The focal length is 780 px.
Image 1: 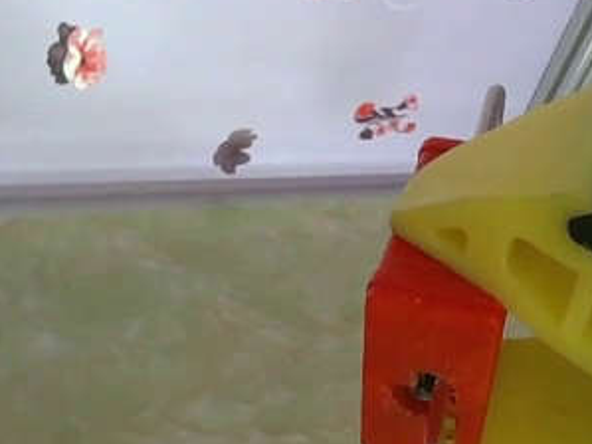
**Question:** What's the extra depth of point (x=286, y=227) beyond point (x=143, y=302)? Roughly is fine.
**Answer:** Approximately 4 inches.

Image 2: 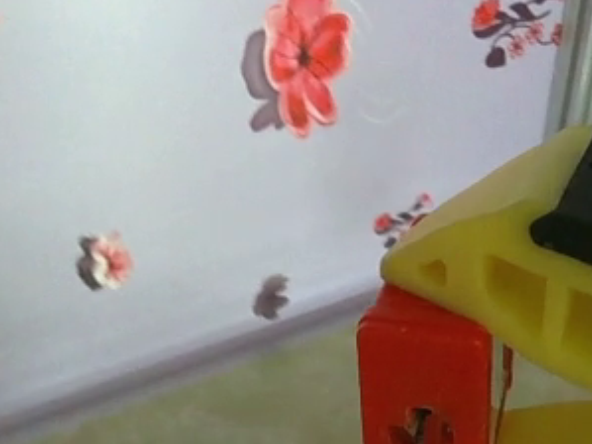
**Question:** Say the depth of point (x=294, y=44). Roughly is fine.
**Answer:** That's 22 inches.

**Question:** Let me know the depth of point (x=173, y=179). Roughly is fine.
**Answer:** 22 inches from the camera.

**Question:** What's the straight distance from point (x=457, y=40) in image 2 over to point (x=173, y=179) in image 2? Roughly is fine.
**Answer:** My estimate is 10 inches.

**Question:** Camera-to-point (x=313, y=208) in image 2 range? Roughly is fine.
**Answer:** 25 inches from the camera.

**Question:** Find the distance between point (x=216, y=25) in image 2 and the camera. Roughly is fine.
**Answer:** Maybe 21 inches.

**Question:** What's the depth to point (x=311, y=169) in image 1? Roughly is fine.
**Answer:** I'd say 27 inches.

